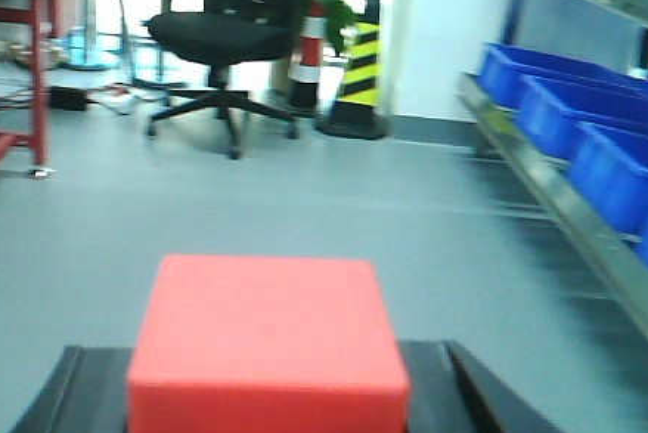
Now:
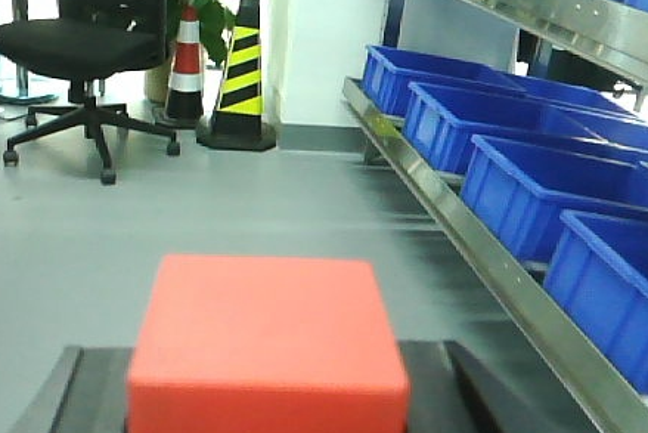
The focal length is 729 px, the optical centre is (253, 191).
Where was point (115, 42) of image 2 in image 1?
[249, 33]
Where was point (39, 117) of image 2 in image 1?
[174, 99]
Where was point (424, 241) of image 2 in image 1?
[530, 227]
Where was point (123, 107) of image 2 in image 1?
[246, 94]
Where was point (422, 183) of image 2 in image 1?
[533, 173]
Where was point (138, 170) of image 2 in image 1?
[259, 150]
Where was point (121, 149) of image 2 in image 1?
[245, 131]
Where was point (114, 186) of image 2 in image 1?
[239, 162]
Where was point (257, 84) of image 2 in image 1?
[374, 78]
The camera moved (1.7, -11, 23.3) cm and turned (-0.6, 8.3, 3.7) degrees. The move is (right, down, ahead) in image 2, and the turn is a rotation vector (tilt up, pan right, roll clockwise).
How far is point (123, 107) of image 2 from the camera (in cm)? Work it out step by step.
In image 1: (246, 94)
Lens distortion: small
Corrected for the turn = (246, 94) rotated by (0.6, -8.3, -3.7) degrees = (133, 89)
Shift in y = 89 - 107 = -18 px
Pixels from centre = 89 - 191 = -102 px
Depth = (focal length · move down - pixels from centre · move ahead) / shift = (729 · (-11) - (-102) · 23.3) / (-18) = (-8019 - (-2376.6)) / (-18) = -5642.4 / (-18) = 313.5 cm
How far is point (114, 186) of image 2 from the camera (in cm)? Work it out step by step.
In image 1: (239, 162)
Lens distortion: small
Corrected for the turn = (239, 162) rotated by (0.6, -8.3, -3.7) degrees = (130, 158)
Shift in y = 158 - 186 = -28 px
Pixels from centre = 158 - 191 = -33 px
Depth = (focal length · move down - pixels from centre · move ahead) / shift = (729 · (-11) - (-33) · 23.3) / (-28) = (-8019 - (-768.9)) / (-28) = -7250.1 / (-28) = 258.9 cm
